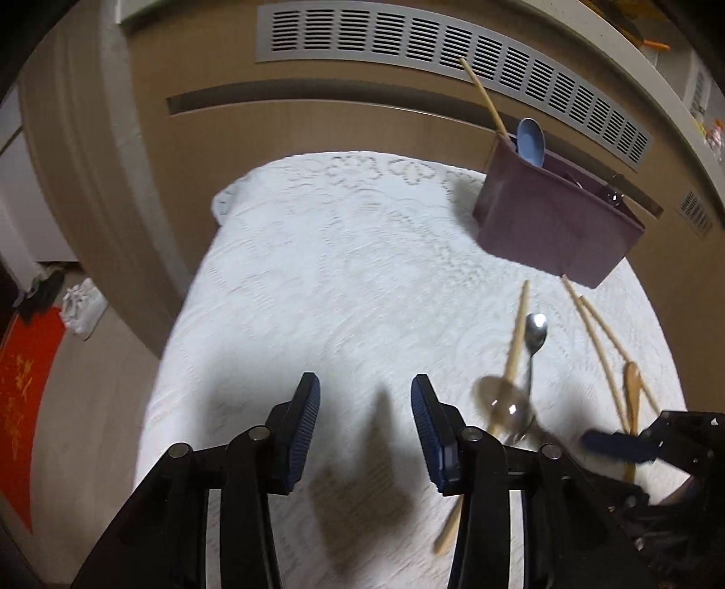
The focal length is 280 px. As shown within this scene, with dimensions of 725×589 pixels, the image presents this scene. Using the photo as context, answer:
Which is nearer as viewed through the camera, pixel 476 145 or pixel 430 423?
pixel 430 423

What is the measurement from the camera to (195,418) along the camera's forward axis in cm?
13.6

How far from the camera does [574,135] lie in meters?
0.24

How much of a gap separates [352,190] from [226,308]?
186mm

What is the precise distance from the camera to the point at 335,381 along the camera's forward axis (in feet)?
0.54

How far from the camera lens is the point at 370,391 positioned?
0.533 feet

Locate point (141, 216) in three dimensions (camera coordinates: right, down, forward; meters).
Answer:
(-0.343, -0.138, 0.312)

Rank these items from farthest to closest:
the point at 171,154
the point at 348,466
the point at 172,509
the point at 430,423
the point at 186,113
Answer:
the point at 171,154 → the point at 186,113 → the point at 348,466 → the point at 430,423 → the point at 172,509

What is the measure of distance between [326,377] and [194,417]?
8.8 cm

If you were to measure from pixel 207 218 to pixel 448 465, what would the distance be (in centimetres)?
47.3

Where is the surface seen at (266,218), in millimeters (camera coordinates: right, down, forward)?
(-93, -85, 247)

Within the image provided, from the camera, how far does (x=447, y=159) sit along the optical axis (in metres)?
0.32

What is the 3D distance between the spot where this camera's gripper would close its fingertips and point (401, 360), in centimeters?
5.2

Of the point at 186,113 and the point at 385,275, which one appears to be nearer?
the point at 385,275

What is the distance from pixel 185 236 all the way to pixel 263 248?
0.33m

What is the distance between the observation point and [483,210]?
26.2cm

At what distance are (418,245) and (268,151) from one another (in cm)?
24.0

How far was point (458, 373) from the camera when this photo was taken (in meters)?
0.17

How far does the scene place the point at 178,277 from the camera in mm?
456

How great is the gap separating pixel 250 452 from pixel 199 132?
39.8 centimetres

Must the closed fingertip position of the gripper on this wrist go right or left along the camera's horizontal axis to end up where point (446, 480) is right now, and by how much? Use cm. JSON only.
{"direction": "right", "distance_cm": 2.2}

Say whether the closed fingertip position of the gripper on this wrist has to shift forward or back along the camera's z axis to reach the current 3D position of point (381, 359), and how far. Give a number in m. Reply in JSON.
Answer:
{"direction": "forward", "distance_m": 0.045}

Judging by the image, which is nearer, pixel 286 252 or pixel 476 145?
pixel 286 252

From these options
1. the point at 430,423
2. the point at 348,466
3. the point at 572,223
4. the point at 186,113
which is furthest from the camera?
the point at 186,113

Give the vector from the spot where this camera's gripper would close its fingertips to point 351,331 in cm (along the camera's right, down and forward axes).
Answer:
(-0.7, -1.8, 5.5)

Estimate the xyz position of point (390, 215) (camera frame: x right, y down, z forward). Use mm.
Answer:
(27, -90, 266)

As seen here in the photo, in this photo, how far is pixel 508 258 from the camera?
251mm
